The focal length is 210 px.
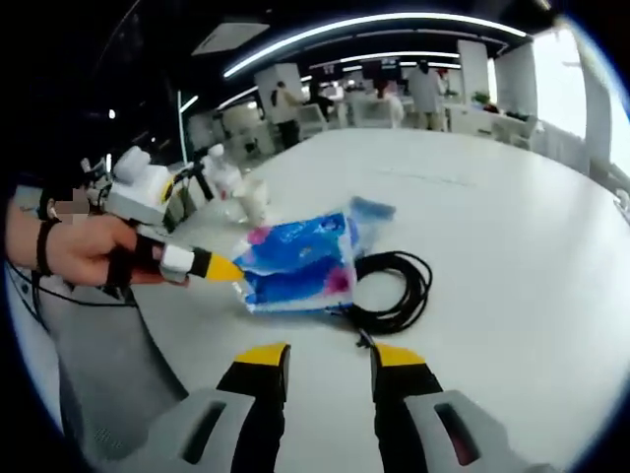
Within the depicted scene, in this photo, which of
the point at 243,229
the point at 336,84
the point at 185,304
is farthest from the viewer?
the point at 336,84

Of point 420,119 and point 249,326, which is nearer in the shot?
point 249,326

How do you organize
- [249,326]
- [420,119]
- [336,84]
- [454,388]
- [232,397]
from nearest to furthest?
1. [232,397]
2. [454,388]
3. [249,326]
4. [420,119]
5. [336,84]

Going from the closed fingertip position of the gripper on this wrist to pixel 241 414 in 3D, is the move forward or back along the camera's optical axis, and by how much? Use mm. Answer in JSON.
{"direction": "back", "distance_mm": 83}

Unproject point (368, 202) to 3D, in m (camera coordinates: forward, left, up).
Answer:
(0.341, -0.074, 0.072)

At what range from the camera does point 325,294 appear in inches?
8.00

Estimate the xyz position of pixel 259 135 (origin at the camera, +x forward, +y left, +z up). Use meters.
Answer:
(3.542, 1.283, 2.158)

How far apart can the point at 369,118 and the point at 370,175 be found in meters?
2.194

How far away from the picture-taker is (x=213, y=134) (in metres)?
3.732

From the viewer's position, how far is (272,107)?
8.656 feet

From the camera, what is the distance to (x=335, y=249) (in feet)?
0.663

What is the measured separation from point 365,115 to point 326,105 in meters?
0.725

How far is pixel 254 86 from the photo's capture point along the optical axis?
123.28 inches

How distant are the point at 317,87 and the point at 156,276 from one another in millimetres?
3391

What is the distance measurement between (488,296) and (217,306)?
1.186 feet

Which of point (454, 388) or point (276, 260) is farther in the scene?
point (276, 260)

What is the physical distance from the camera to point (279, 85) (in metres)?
2.419

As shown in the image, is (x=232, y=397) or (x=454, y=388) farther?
(x=454, y=388)

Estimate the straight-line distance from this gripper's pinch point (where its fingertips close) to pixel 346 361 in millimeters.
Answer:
79

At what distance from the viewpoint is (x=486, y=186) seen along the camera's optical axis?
1.192 feet

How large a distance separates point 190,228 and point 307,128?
8.907 feet

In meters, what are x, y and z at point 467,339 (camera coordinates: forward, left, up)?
(0.162, -0.146, -0.096)

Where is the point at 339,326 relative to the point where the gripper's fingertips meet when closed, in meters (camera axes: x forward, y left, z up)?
(0.085, -0.004, -0.032)

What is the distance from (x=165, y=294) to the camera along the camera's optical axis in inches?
12.01

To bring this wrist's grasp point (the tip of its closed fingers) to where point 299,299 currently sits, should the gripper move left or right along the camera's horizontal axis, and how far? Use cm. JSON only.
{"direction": "left", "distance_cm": 3.7}

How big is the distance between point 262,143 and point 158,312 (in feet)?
13.354

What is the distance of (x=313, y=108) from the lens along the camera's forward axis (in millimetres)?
2414
